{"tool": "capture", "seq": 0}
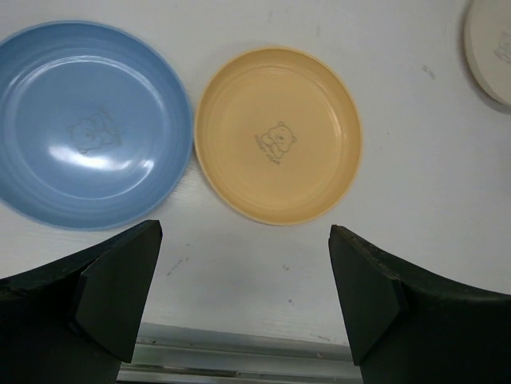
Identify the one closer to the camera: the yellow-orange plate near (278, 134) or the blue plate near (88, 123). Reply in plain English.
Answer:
Closer: the blue plate
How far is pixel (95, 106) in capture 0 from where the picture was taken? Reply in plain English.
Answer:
It's 313 mm away.
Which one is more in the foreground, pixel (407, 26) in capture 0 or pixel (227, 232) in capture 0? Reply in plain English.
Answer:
The nearer one is pixel (227, 232) in capture 0.
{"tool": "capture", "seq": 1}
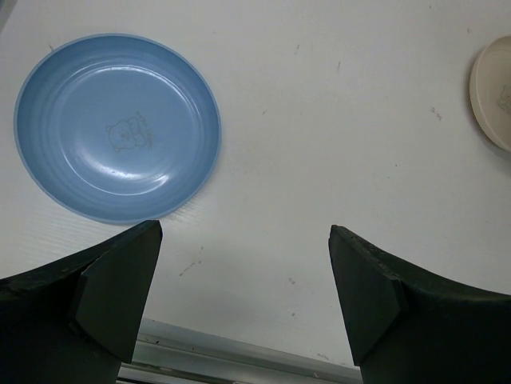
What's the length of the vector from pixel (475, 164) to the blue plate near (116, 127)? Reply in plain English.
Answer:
Just about 516 mm.
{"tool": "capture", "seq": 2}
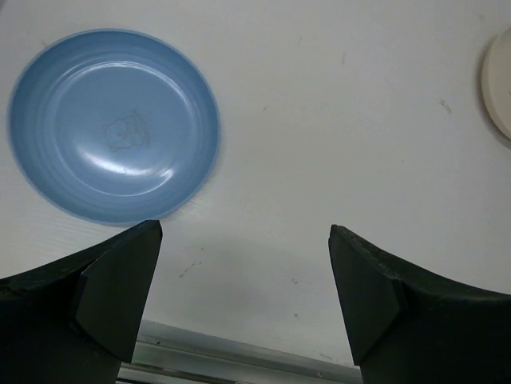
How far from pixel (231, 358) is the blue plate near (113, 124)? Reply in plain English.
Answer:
Somewhere around 287 mm.
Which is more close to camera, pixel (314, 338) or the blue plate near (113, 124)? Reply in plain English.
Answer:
The blue plate near (113, 124) is the nearer one.
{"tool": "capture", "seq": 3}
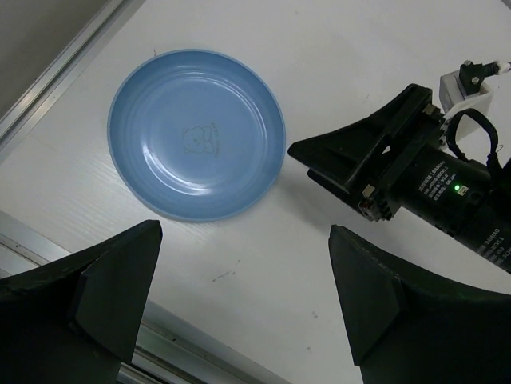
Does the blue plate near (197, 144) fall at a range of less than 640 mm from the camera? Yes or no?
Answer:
Yes.
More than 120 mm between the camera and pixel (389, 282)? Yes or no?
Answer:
No.
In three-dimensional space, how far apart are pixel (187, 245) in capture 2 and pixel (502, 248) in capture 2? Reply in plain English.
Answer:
Approximately 462 mm.
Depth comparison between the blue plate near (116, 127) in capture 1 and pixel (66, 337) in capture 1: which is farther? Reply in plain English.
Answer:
That would be the blue plate near (116, 127) in capture 1.
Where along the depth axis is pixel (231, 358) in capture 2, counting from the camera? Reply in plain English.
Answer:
354 mm.
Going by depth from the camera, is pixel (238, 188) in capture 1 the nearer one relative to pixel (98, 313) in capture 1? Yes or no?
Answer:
No.
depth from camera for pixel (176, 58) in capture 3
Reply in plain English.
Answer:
Its depth is about 358 mm.
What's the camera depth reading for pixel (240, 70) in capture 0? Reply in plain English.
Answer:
Depth: 346 mm.
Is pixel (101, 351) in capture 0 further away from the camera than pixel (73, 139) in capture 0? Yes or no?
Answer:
No.
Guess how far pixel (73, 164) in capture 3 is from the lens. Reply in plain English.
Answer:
It's 339 mm away.
